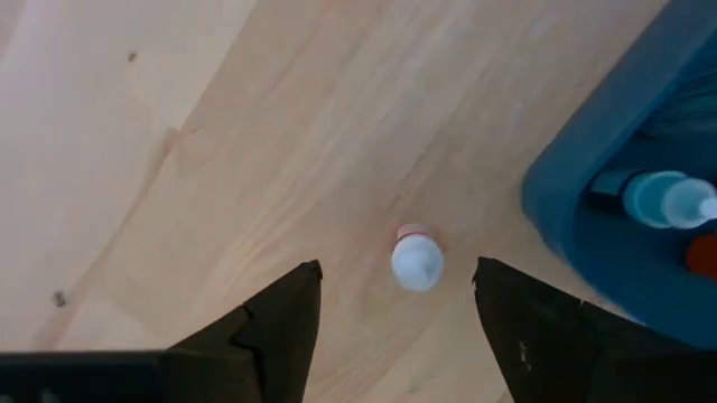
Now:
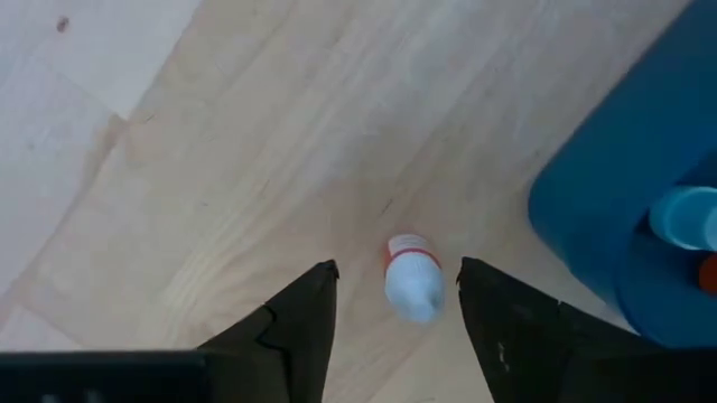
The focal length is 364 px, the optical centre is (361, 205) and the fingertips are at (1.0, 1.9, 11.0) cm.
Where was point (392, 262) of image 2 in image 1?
[398, 244]
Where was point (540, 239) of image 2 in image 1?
[533, 227]
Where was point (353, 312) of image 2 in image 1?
[368, 294]
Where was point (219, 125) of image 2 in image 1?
[255, 133]
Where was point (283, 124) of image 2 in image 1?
[308, 131]
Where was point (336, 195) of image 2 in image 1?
[352, 192]
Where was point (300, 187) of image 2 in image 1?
[322, 185]
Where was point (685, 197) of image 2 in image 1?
[649, 181]
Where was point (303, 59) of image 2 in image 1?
[323, 76]
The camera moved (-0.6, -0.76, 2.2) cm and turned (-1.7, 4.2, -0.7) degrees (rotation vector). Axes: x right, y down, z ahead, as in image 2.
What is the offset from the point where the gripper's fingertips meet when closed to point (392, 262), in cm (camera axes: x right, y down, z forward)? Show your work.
In image 1: (398, 244)
Lens distortion: small
With the camera's turn undone = (398, 244) rotated by (1.7, -4.2, 0.7) degrees = (371, 233)
Parallax in y = 233 - 262 = -29 px
Pixels from centre = 233 - 205 = 28 px
Depth = (focal length * move down - pixels from centre * move ahead) / parallax = (364 * (-0.76) - 28 * 2.2) / (-29) = (-276.64 - 61.6) / (-29) = -338.24 / (-29) = 11.7 cm
Right of the camera = (x - centre x) * depth / focal length = (392 - 361) * 11.7 / 364 = 1.0 cm
Down from the camera = (y - centre y) * depth / focal length = (262 - 205) * 11.7 / 364 = 1.8 cm
Offset = (right, down, depth) - fingertips = (1.0, 1.8, 11.7) - (1.0, 1.9, 11.0) = (0.0, -0.1, 0.7) cm
Would the fingertips close on that exact spot? maybe
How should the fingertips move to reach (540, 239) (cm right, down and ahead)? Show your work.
In image 1: (533, 227)
Lens distortion: small
With the camera's turn undone = (533, 227) rotated by (1.7, -4.2, 0.7) degrees = (501, 218)
Parallax in x = 501 - 540 = -39 px
Pixels from centre = 501 - 361 = 140 px
Depth = (focal length * move right - pixels from centre * move ahead) / parallax = (364 * (-0.6) - 140 * 2.2) / (-39) = (-218.4 - 308) / (-39) = -526.4 / (-39) = 13.5 cm
Right of the camera = (x - centre x) * depth / focal length = (540 - 361) * 13.5 / 364 = 6.6 cm
Down from the camera = (y - centre y) * depth / focal length = (239 - 205) * 13.5 / 364 = 1.3 cm
Offset = (right, down, depth) - fingertips = (6.6, 1.3, 13.5) - (1.0, 1.9, 11.0) = (5.6, -0.6, 2.5) cm
Would the fingertips close on that exact spot? no
